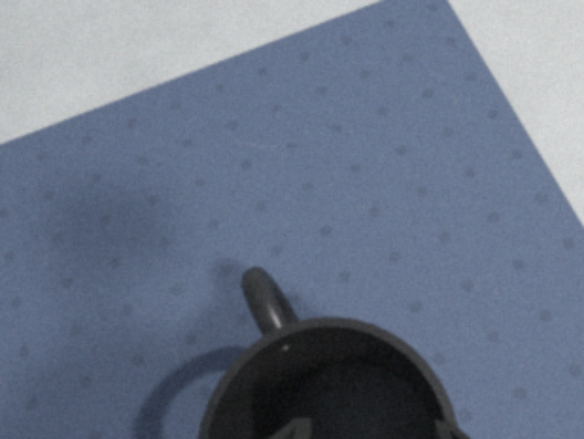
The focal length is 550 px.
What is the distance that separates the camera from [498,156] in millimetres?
280

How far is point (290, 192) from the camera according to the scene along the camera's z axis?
296 mm

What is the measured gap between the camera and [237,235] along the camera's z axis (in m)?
0.29

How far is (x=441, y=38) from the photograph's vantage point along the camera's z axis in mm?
314

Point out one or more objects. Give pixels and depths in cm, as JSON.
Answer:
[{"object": "mug", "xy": [350, 438], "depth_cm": 24.0}]

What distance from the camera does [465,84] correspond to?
29.9cm

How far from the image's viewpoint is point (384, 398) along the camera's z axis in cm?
24.3
